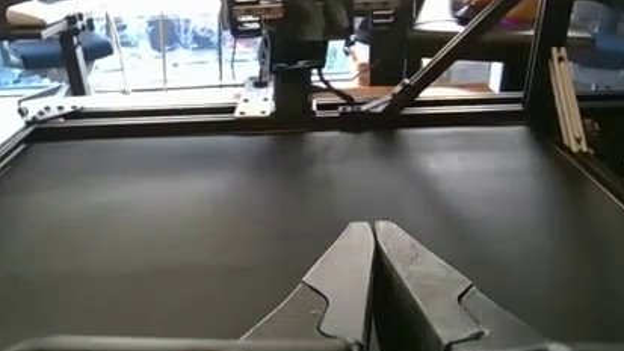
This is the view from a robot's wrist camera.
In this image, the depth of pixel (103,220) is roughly 20.1 inches.
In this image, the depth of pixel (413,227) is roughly 19.1 inches.
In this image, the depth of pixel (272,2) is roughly 21.5 inches.
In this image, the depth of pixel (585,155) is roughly 23.8 inches.
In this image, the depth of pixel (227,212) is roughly 20.4 inches.
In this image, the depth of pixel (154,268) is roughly 17.4 inches.
